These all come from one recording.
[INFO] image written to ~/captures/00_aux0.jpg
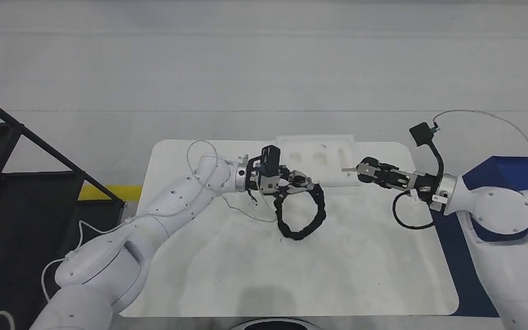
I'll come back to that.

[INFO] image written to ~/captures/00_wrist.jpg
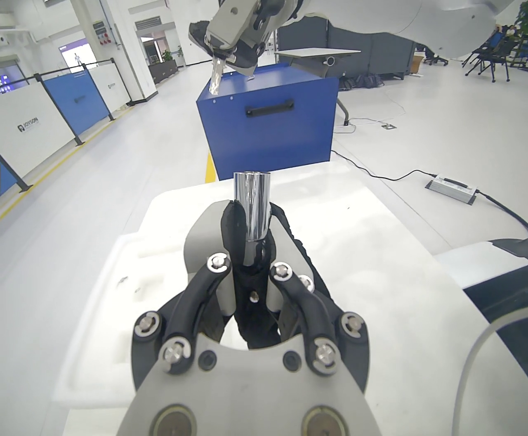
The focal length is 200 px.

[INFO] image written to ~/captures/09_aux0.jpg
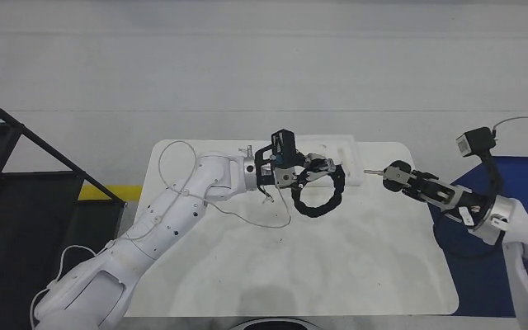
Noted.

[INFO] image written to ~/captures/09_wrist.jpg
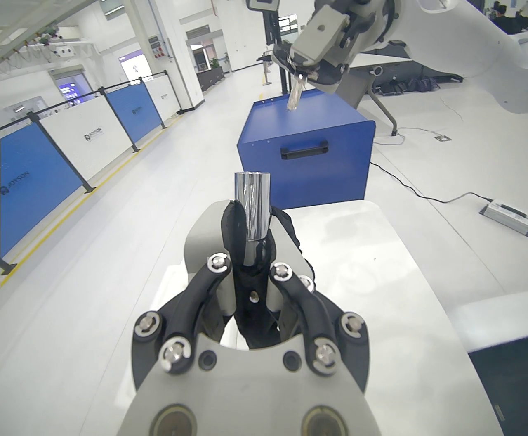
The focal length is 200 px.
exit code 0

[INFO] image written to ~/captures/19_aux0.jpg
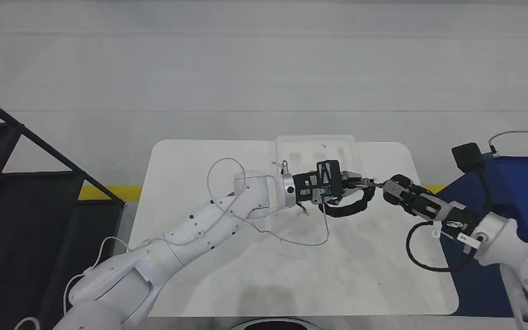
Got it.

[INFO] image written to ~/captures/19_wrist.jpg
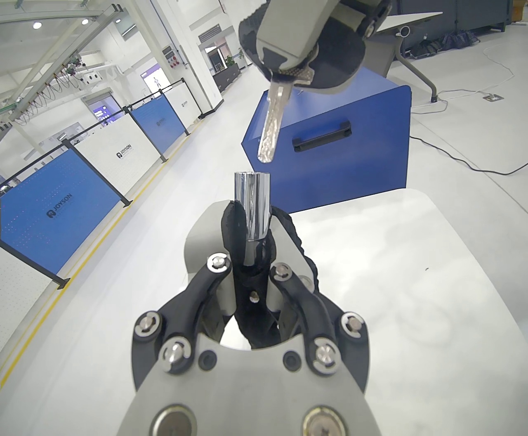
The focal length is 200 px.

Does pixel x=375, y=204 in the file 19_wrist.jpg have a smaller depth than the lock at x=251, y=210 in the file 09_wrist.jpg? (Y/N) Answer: N
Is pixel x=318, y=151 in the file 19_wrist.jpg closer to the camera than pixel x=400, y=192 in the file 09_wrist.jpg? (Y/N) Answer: Y
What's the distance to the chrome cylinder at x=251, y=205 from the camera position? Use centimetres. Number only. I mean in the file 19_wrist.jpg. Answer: 11.0
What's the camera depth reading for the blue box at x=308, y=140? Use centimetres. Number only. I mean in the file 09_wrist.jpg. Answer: 58.4
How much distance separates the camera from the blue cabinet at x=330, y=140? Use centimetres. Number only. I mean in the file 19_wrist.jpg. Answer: 47.0
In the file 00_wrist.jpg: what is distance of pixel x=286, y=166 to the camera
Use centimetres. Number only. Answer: 66.8
